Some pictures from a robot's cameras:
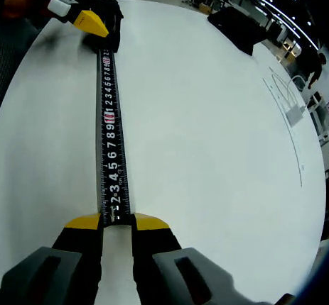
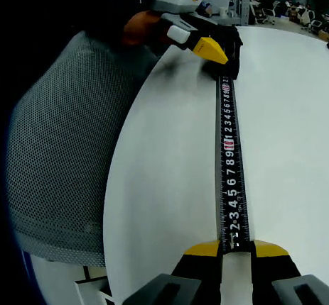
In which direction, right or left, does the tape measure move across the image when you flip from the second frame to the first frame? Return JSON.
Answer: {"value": "left"}
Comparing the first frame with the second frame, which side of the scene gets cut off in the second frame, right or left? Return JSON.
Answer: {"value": "right"}
